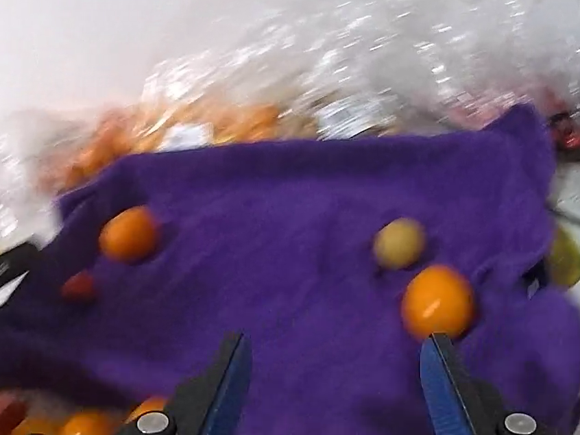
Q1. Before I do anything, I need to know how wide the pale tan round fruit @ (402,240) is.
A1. 1.1 inches or so.

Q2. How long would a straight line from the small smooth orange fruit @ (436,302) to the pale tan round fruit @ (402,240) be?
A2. Approximately 2.0 inches.

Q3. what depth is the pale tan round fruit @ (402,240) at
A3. Maybe 9.2 inches.

